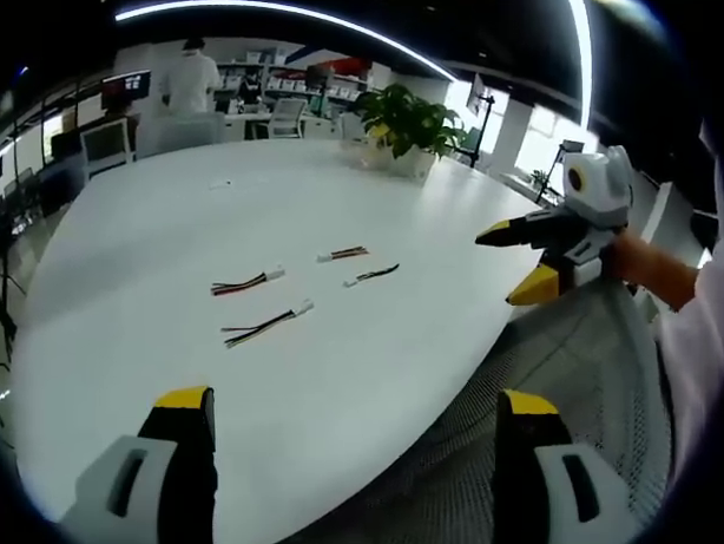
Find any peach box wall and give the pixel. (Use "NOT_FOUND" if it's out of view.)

NOT_FOUND

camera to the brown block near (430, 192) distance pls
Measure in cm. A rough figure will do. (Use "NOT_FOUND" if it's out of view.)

NOT_FOUND

Where in the image can you see a plant? (Use "NOT_FOUND" if it's out of view.)

(408, 125)

Find a white plug. Give the pixel, then the depth in cm. (Use "NOT_FOUND" if it's out of view.)

(303, 307), 26 centimetres

